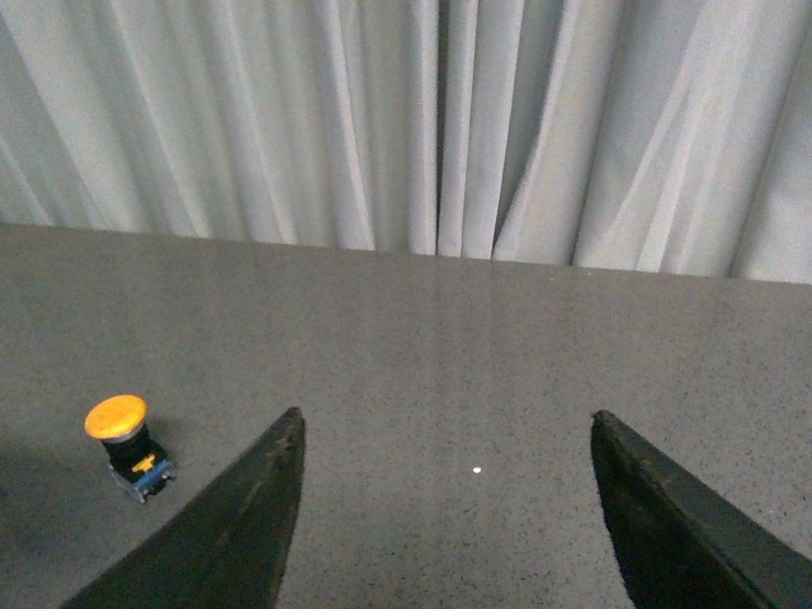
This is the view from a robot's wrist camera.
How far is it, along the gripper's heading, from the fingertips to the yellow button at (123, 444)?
About 6.5 in along the axis.
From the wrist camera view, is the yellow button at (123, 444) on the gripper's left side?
yes
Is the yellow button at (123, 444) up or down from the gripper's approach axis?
Move down.
